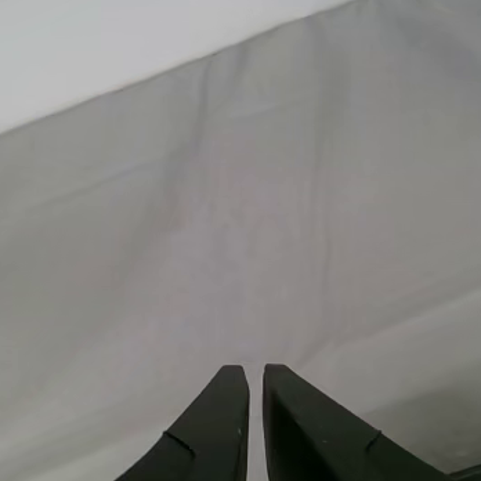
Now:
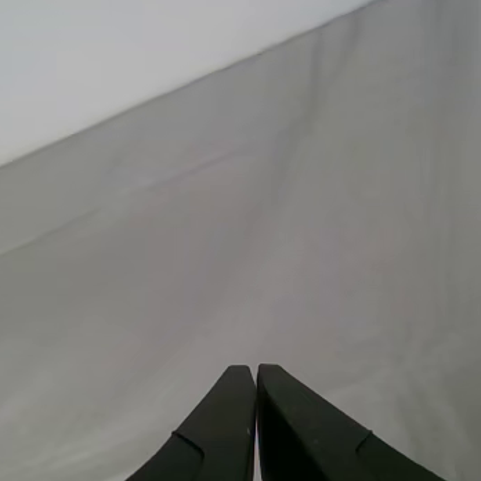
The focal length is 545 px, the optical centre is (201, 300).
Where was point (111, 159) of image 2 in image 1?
[3, 174]
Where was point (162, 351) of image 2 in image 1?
[48, 366]
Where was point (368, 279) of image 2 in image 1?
[246, 297]
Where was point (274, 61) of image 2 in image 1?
[165, 85]
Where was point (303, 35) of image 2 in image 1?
[194, 62]
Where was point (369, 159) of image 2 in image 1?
[251, 183]
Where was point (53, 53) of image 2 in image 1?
out of view
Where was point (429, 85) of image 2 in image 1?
[307, 115]
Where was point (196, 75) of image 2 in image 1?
[91, 95]
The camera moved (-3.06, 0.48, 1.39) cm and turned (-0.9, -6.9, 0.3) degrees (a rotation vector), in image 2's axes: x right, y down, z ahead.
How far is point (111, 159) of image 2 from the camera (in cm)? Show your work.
In image 1: (3, 174)
Lens distortion: small
With the camera's turn undone = (3, 174) rotated by (0.9, 6.9, -0.3) degrees = (73, 170)
Shift in x = 73 - 111 = -38 px
Pixels from centre = 73 - 201 = -128 px
Depth = (focal length * move right - pixels from centre * move ahead) / shift = (545 * (-3.06) - (-128) * 1.39) / (-38) = (-1667.7 - (-177.92)) / (-38) = -1489.78 / (-38) = 39.2 cm
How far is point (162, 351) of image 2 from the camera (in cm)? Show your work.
In image 1: (48, 366)
Lens distortion: small
With the camera's turn undone = (48, 366) rotated by (0.9, 6.9, -0.3) degrees = (117, 356)
Shift in x = 117 - 162 = -45 px
Pixels from centre = 117 - 201 = -84 px
Depth = (focal length * move right - pixels from centre * move ahead) / shift = (545 * (-3.06) - (-84) * 1.39) / (-45) = (-1667.7 - (-116.76)) / (-45) = -1550.94 / (-45) = 34.5 cm
